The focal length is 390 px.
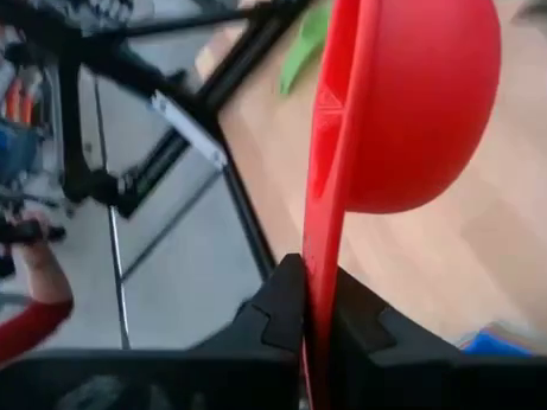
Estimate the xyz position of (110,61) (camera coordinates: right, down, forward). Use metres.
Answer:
(-0.223, -0.197, 0.521)

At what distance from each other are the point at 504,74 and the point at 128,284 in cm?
227.3

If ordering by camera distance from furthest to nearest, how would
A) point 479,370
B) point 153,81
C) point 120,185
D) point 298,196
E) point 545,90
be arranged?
point 120,185
point 153,81
point 298,196
point 545,90
point 479,370

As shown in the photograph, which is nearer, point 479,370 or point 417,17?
point 479,370

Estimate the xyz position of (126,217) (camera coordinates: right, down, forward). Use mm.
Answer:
(-284, 24, 742)

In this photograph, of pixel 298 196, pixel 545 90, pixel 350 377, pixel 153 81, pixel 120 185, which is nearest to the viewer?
pixel 350 377

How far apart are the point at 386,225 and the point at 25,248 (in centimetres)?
52.1

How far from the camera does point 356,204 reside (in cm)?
9.0

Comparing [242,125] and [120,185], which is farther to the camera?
[120,185]

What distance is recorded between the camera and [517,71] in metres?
0.338

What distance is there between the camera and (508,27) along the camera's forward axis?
354mm

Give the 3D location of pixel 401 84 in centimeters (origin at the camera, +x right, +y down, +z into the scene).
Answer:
(2.5, -2.3, 7.4)

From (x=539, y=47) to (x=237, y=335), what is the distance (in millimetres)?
391

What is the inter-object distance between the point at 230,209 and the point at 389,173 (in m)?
0.479

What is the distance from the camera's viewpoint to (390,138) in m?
0.079

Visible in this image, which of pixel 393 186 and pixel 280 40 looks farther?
pixel 280 40

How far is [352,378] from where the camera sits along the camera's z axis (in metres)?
0.066

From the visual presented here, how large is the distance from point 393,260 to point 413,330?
321 millimetres

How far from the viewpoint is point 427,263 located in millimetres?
348

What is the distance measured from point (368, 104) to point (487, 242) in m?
0.297

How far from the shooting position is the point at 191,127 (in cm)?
59.0

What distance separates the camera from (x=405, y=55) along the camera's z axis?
73 mm

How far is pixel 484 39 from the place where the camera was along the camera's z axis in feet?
0.251
